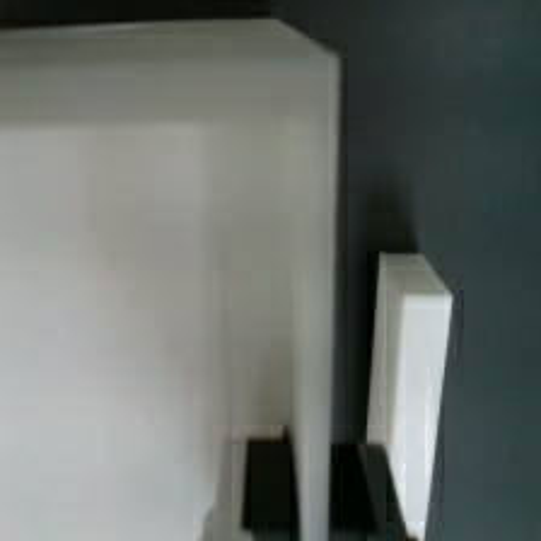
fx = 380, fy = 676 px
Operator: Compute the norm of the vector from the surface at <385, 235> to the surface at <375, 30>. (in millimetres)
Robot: 53
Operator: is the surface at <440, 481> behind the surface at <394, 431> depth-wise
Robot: Yes
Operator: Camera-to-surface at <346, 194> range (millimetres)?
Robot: 163
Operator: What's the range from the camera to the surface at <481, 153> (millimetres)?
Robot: 178
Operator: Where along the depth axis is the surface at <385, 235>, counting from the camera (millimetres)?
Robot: 182
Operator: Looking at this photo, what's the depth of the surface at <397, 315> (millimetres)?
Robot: 165
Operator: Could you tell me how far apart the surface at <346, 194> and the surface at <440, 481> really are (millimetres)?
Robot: 116
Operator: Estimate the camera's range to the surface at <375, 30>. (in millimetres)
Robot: 164
